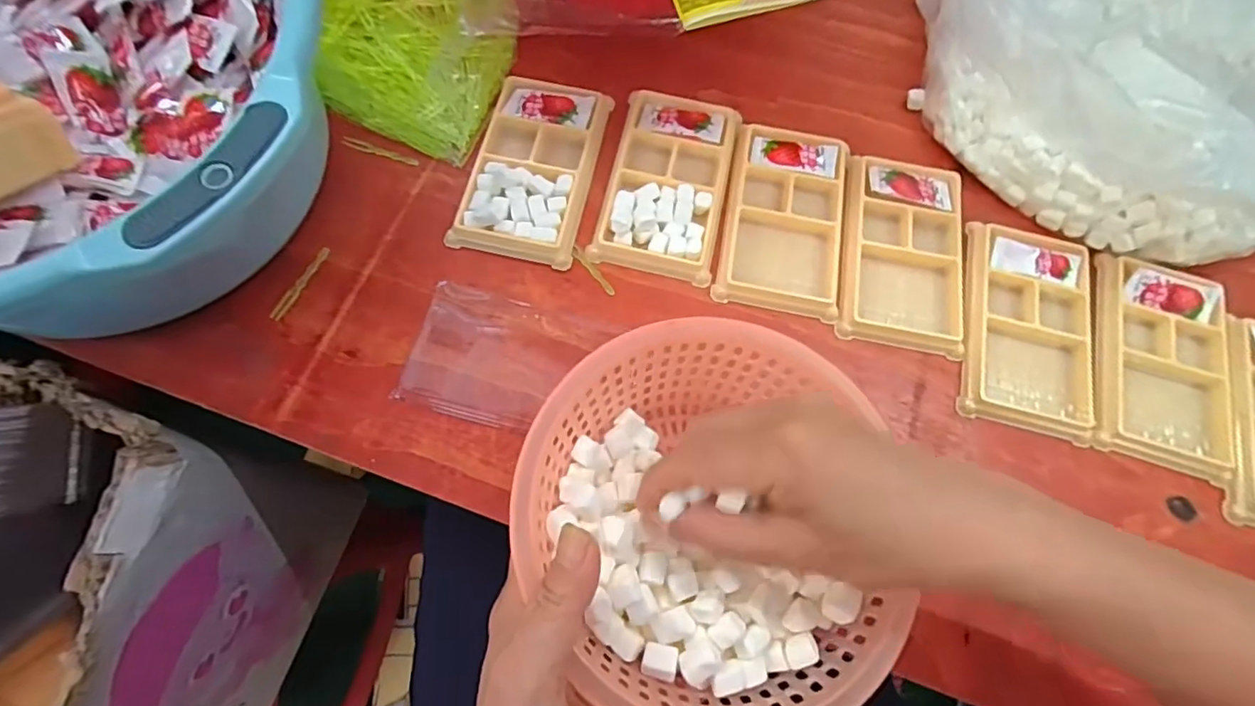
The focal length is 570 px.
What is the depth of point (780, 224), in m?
0.371
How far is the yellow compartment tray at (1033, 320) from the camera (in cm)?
36.2
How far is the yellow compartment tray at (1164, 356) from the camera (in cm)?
35.5
